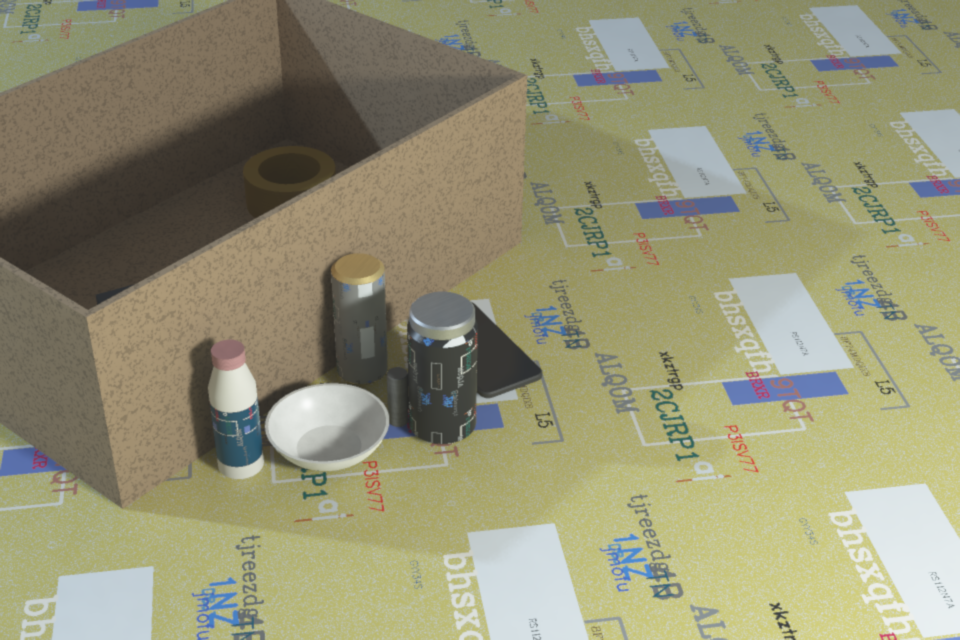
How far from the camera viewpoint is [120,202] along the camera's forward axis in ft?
5.51

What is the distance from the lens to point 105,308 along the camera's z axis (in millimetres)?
1181

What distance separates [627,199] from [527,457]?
0.51 metres

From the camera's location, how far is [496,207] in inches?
63.03

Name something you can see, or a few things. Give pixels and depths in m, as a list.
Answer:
- cylinder (397, 396): 1.373 m

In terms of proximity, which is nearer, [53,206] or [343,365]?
[343,365]

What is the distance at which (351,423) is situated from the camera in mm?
1389

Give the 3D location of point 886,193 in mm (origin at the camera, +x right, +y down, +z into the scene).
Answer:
(517, -161, 1778)

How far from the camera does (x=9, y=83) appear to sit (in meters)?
1.99

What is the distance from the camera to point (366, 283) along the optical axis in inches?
54.02

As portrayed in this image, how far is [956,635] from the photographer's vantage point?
1187 mm

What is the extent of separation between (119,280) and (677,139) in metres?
0.77

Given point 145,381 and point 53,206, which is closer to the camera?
point 145,381

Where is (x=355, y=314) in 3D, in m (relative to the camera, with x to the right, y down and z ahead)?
(-0.124, -0.005, 1.392)

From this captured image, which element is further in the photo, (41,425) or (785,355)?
(785,355)

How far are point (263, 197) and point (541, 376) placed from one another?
0.44 meters

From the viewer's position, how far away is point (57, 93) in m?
1.54

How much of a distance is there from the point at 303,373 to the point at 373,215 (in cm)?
17.7
